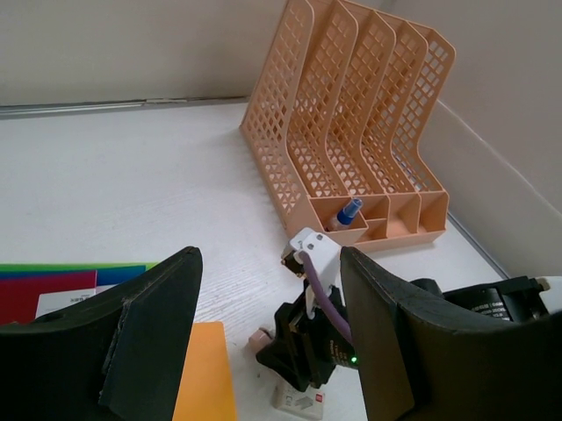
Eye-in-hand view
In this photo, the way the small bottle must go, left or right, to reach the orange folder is left.
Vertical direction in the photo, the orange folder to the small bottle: up.
